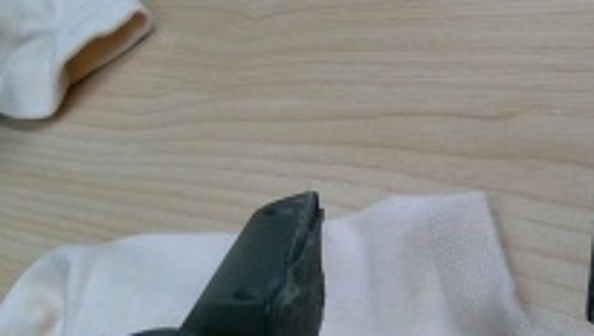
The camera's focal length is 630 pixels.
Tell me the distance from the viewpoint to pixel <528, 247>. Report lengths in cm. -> 15.2
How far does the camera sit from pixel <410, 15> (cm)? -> 24.0
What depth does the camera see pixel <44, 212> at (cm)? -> 27.0
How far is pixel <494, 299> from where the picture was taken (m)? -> 0.137
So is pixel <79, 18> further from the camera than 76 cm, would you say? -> no
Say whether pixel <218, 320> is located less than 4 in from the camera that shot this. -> yes
